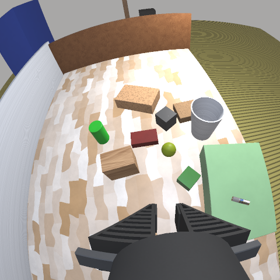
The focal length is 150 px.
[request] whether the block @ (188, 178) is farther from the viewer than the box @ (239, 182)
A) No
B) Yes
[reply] B
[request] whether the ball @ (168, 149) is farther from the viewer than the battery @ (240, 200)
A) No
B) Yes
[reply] B
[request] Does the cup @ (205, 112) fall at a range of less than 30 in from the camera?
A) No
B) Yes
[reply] B
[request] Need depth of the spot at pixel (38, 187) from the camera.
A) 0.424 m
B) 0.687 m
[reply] A
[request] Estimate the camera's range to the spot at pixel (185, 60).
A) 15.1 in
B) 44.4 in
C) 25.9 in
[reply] C
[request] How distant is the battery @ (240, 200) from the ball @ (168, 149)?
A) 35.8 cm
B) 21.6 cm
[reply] B
